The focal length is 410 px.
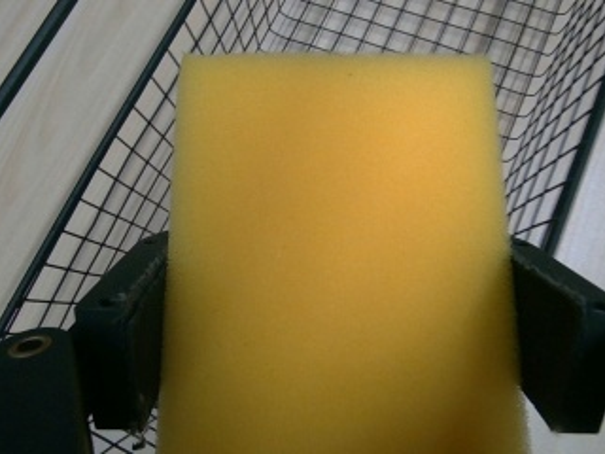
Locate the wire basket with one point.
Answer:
(573,142)

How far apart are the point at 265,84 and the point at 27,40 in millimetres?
246

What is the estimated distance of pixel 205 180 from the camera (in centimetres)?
8.0

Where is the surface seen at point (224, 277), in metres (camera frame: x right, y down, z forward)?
(-0.015, 0.010, 0.077)

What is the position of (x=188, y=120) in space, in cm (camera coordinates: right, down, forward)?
(-2.3, -2.1, 8.1)

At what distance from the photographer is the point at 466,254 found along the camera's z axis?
0.080 meters

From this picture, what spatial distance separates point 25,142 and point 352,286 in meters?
0.238

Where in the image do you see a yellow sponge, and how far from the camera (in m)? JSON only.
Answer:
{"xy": [337, 246], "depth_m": 0.078}

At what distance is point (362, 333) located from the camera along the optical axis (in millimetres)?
76

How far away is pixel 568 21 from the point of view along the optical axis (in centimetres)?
21.5

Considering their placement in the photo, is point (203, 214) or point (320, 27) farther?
point (320, 27)

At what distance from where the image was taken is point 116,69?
9.34 inches

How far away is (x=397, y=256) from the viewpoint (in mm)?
79

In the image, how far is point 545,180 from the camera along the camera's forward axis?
20.4 cm

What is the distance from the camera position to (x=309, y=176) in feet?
0.263

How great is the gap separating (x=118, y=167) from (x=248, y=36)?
0.341 ft

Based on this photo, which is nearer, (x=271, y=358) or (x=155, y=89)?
(x=271, y=358)

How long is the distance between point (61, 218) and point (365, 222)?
116mm
